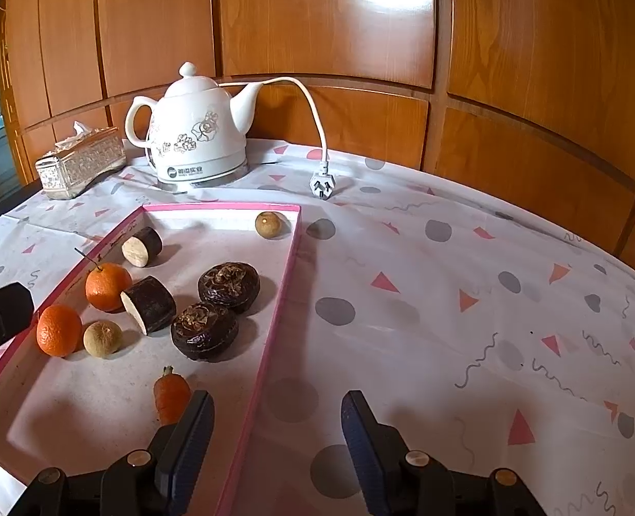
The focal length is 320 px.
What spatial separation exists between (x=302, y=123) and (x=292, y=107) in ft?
0.11

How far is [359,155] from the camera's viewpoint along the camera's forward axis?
0.51m

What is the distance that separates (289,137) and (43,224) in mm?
447

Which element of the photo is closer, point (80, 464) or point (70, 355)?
point (80, 464)

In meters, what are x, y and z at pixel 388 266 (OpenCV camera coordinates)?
(0.067, 0.007, 0.293)

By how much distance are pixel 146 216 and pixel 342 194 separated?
252mm

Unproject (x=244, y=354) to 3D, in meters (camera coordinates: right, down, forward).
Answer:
(-0.046, 0.061, 0.191)

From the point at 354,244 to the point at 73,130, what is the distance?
3.164 ft

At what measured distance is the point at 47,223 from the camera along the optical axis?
0.38m

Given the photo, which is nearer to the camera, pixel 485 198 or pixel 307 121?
pixel 485 198

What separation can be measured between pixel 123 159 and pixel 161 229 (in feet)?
1.25

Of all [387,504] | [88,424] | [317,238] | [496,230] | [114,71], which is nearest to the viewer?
[387,504]

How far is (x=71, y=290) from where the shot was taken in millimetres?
210

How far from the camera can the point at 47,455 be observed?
10.7 cm

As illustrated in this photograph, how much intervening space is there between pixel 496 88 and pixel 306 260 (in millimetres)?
386

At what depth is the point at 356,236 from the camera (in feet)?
1.06

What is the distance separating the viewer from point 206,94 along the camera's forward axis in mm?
390

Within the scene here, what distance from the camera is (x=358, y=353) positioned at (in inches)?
7.95

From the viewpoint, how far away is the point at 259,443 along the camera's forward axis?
0.471ft

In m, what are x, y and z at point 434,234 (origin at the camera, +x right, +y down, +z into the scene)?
(0.133, -0.030, 0.343)

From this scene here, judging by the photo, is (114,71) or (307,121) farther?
(114,71)

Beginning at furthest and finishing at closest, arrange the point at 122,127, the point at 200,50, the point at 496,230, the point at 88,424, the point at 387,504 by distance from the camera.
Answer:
the point at 122,127
the point at 200,50
the point at 496,230
the point at 88,424
the point at 387,504

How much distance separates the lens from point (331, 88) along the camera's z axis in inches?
18.19
